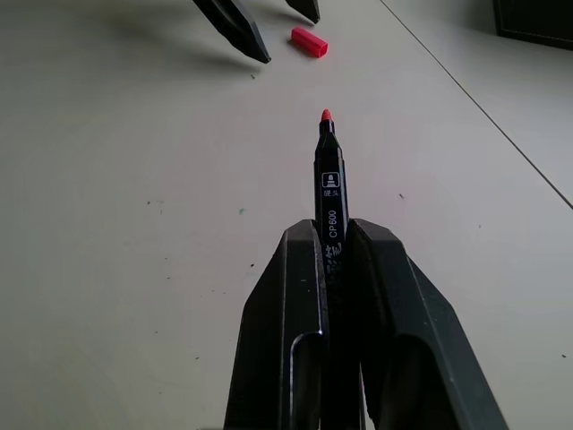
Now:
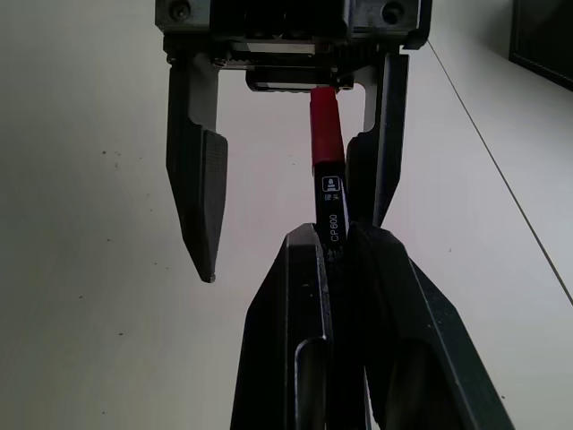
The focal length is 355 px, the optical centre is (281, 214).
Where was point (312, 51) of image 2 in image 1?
moved
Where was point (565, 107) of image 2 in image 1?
[566, 67]
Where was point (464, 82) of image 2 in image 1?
[458, 67]
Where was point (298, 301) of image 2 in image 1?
on the gripper
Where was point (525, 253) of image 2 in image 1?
[556, 217]
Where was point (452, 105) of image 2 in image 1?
[451, 91]
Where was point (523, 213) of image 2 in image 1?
[545, 179]
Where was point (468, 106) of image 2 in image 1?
[467, 88]
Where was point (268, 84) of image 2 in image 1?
moved
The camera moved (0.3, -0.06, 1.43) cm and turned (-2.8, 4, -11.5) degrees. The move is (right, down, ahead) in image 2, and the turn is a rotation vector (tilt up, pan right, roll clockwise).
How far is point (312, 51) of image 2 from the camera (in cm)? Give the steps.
In image 1: it moved, so can't triangulate
Depth by eye ≈ 10.3 cm
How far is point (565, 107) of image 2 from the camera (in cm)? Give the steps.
In image 1: (566, 67)
Lens distortion: small
Corrected for the turn = (566, 67) rotated by (2.8, -4, 11.5) degrees = (556, 111)
Parallax in x = 556 - 565 = -9 px, too small to triangulate
Depth by eye ≈ 30.8 cm
